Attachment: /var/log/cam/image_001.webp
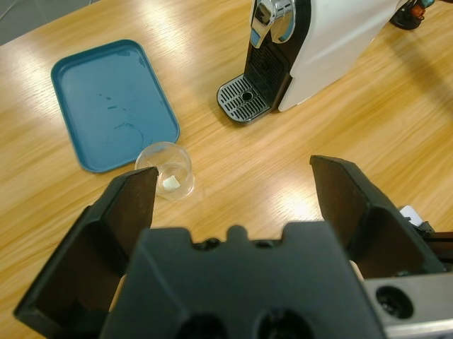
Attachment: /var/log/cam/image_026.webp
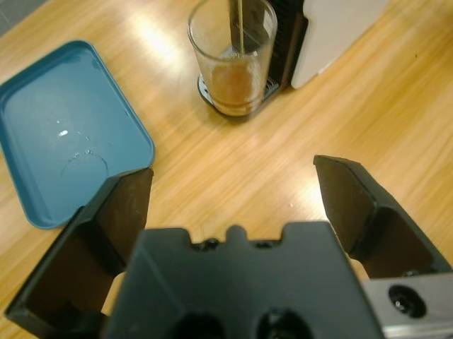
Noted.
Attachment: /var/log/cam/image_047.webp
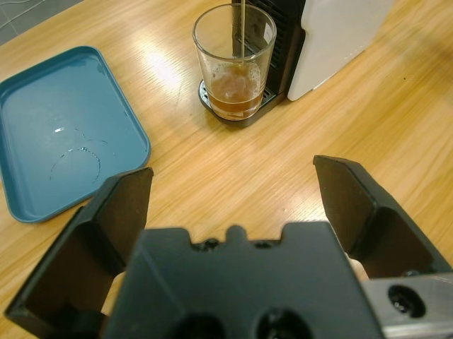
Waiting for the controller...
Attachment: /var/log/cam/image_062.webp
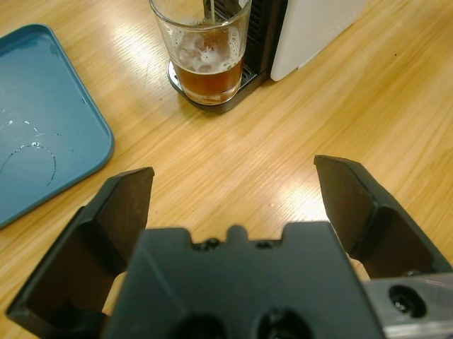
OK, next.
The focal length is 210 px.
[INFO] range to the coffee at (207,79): 184 millimetres.
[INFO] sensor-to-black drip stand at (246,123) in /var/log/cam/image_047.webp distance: 263 millimetres.
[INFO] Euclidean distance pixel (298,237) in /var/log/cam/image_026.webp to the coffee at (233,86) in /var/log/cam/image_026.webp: 177 millimetres.
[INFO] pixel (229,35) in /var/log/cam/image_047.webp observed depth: 232 millimetres.
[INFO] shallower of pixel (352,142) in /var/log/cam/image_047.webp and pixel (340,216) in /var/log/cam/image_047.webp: Pixel (340,216) in /var/log/cam/image_047.webp.
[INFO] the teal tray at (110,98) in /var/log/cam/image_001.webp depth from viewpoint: 379 millimetres.
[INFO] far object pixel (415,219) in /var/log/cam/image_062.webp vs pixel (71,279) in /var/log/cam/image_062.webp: Pixel (415,219) in /var/log/cam/image_062.webp.
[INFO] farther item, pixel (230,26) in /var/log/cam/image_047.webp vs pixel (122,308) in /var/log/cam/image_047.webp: Pixel (230,26) in /var/log/cam/image_047.webp.
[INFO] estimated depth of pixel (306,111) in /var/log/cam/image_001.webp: 412 millimetres.
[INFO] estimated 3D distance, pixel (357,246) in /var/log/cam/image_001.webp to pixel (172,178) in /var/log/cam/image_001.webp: 313 millimetres.
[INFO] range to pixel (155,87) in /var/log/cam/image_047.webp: 299 millimetres.
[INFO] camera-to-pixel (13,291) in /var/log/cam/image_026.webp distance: 232 millimetres.
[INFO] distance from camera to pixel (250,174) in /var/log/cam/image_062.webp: 222 millimetres.
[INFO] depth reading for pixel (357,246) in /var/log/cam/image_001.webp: 85 millimetres.
